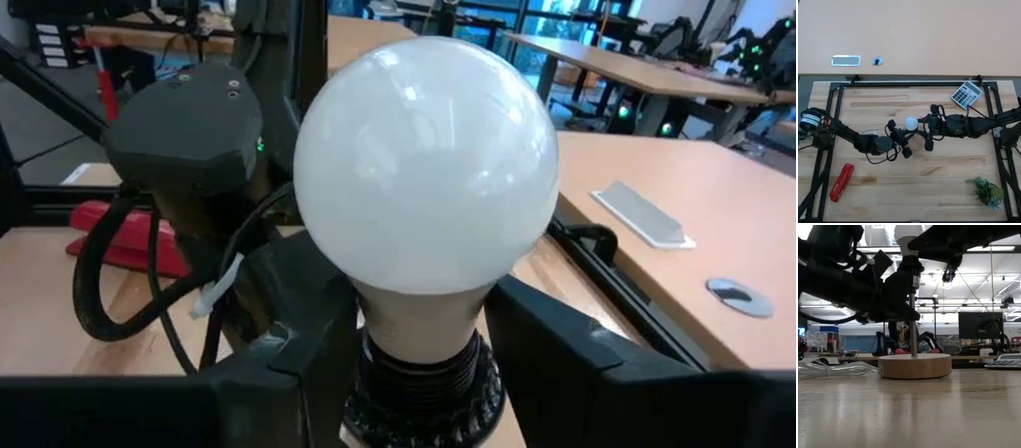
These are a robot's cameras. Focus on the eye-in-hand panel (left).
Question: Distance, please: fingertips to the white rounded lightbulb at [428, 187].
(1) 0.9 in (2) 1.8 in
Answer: 2

